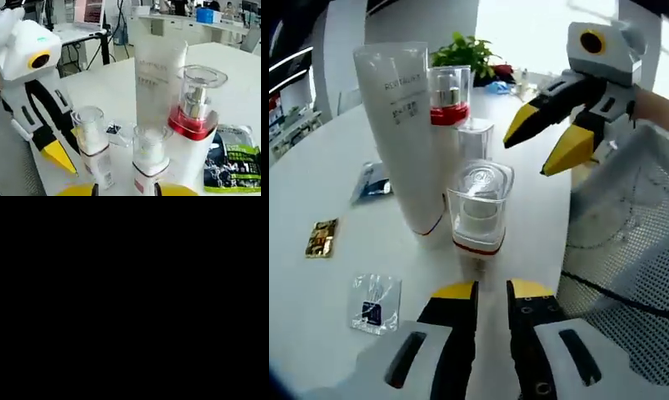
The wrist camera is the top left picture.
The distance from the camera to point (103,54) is 81 cm.
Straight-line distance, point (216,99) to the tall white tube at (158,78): 31 cm.
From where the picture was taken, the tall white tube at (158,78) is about 15 cm away.
